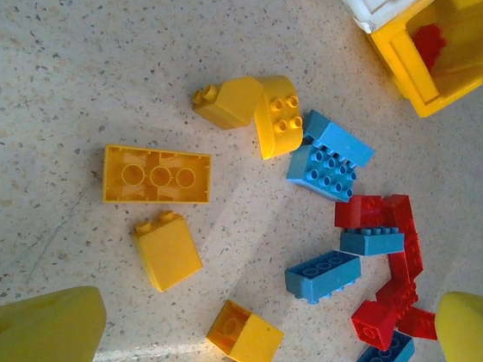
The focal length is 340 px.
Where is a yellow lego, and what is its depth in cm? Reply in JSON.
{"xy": [245, 335], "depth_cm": 22.6}
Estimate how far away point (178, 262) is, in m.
0.212
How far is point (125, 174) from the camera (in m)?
0.188
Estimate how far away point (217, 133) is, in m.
0.244
